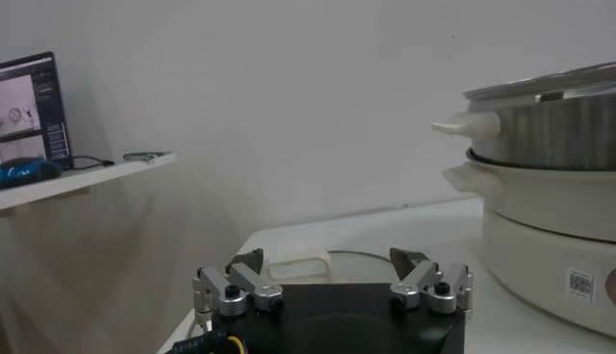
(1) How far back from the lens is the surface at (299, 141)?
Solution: ~69.6 cm.
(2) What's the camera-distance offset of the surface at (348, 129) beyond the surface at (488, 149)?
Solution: ~36.3 cm.
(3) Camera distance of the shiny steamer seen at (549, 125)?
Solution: ~24.9 cm.
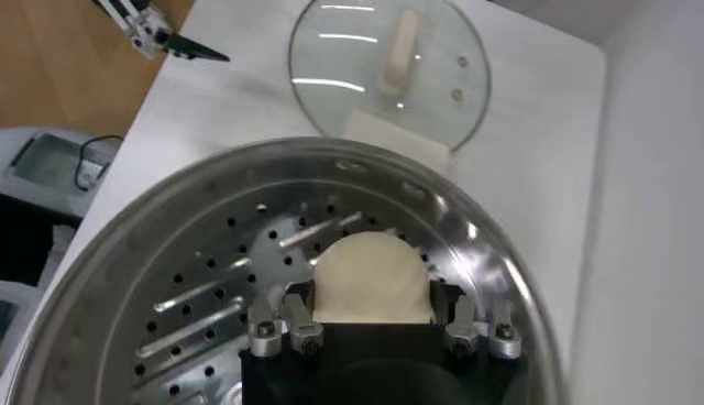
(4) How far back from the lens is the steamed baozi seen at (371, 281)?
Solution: ~22.7 cm.
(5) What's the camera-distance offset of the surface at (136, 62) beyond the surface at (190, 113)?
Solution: ~75.6 cm.
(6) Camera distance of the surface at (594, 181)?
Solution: ~51.3 cm.
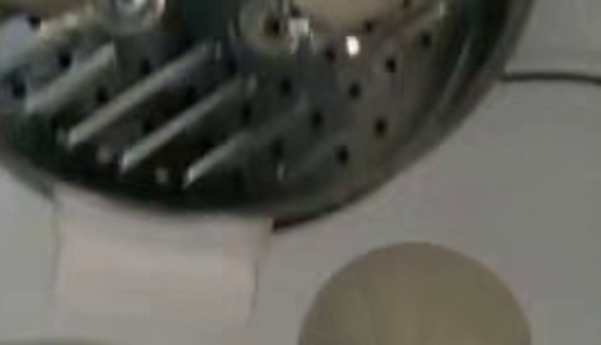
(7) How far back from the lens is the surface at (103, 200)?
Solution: ~30.1 cm.
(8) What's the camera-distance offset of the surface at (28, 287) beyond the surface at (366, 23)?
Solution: ~10.0 cm.
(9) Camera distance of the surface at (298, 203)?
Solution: ~31.8 cm.
